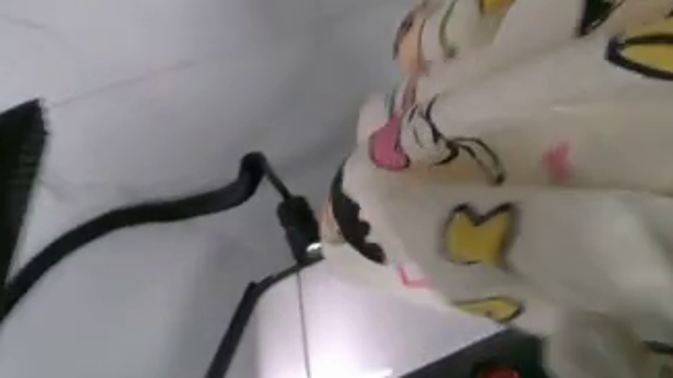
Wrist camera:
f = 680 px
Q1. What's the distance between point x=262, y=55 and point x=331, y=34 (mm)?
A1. 80

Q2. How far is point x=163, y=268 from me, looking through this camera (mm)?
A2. 682

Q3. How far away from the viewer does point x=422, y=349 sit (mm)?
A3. 452

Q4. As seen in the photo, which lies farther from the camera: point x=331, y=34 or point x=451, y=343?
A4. point x=331, y=34

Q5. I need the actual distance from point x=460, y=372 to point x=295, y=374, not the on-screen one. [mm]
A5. 105

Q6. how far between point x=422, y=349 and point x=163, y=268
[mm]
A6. 326

